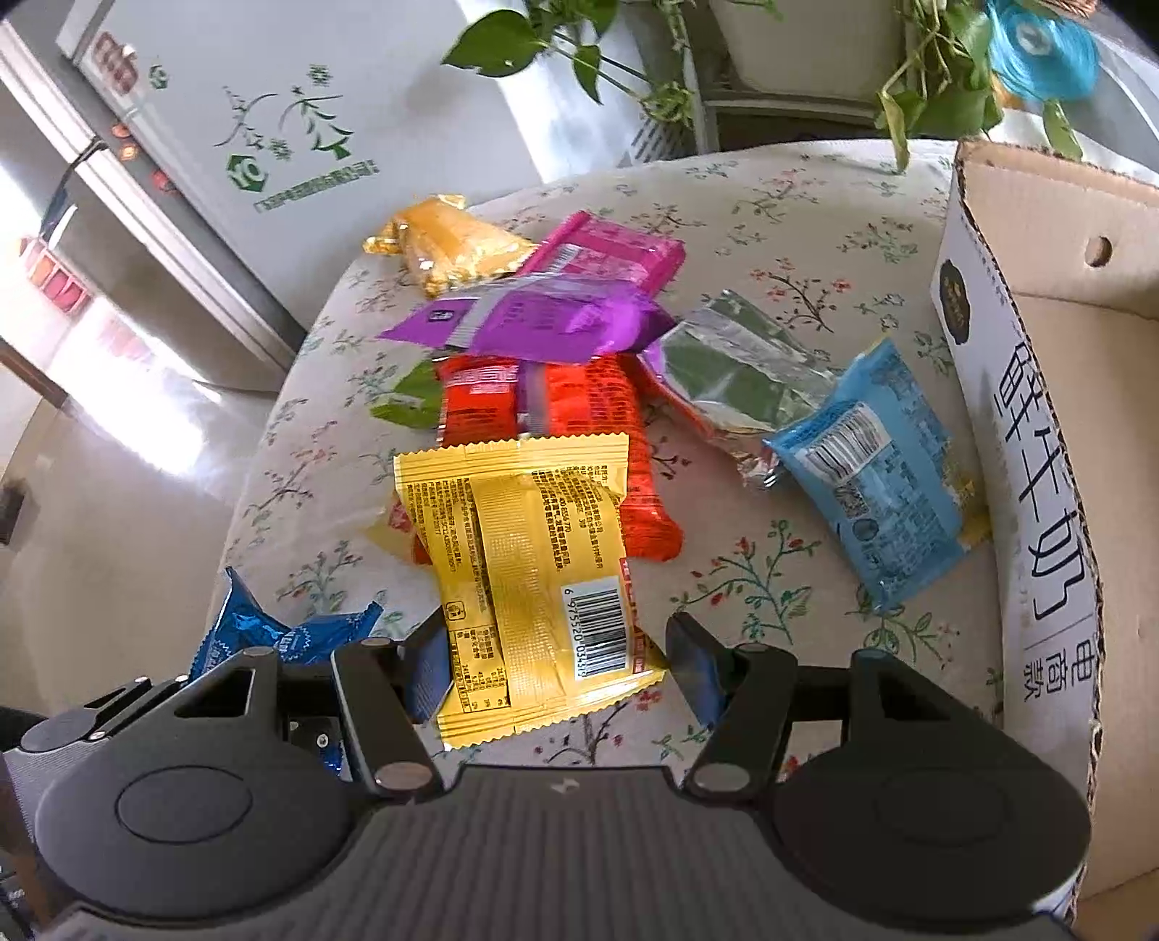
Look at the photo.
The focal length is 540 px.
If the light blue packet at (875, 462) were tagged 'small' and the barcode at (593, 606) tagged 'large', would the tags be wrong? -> Yes.
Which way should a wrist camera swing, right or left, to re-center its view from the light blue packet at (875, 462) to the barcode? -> Left.
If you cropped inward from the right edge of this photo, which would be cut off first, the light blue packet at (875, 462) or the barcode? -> The light blue packet.
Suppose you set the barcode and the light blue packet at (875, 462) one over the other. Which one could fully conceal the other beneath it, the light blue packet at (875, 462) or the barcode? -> The light blue packet.
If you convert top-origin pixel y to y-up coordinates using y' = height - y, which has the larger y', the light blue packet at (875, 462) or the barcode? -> The light blue packet.
